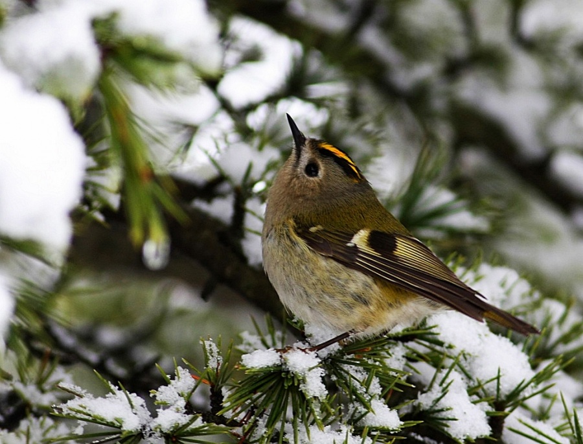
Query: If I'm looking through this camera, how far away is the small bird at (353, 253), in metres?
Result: Depth: 0.225 metres.
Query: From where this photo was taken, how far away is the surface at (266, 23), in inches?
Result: 11.0 inches or so.
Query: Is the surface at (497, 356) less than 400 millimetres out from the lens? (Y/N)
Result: Y
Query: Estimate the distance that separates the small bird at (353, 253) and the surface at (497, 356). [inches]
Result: About 1.7 inches.
